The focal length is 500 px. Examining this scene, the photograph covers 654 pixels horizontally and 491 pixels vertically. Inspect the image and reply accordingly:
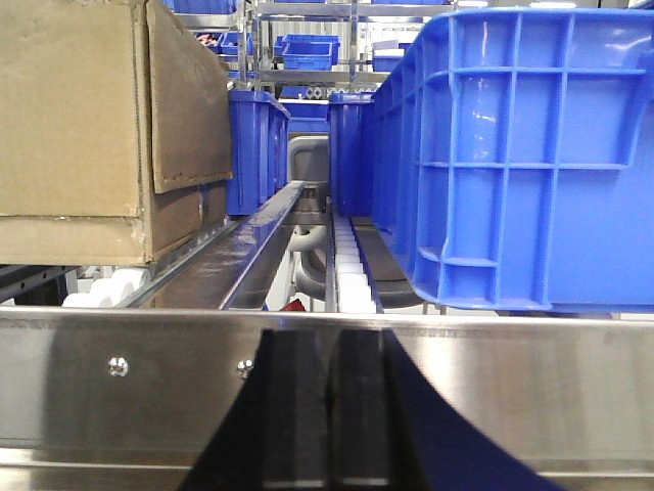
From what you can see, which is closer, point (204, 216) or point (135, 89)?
point (135, 89)

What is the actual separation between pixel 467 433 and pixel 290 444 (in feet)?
0.086

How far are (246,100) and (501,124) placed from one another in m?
0.453

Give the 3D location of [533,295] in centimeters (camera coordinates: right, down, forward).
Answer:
(11.7, 3.8, 28.8)

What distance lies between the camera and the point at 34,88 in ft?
1.161

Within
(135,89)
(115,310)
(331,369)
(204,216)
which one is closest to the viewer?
(331,369)

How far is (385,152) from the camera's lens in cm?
57.6

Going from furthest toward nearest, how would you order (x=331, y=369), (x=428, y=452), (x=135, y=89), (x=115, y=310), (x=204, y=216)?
1. (x=204, y=216)
2. (x=135, y=89)
3. (x=115, y=310)
4. (x=331, y=369)
5. (x=428, y=452)

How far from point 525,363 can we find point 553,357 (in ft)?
0.043

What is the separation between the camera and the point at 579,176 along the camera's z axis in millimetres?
283

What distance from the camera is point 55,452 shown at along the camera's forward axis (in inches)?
9.53

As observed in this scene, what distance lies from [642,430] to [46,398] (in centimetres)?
28.1

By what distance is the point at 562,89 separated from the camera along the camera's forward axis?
270mm

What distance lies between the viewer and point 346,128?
2.483 feet

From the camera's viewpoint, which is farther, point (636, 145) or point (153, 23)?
point (153, 23)

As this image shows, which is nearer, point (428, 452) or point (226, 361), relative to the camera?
point (428, 452)

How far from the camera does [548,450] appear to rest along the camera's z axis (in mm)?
238

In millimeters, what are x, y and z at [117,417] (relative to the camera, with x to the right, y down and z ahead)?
(-98, 89, 239)

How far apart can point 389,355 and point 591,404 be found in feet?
0.621

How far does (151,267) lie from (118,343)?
0.162 meters

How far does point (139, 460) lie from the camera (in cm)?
24.2

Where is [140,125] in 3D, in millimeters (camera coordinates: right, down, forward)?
(-136, -75, 370)

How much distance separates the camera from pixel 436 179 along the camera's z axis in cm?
30.9
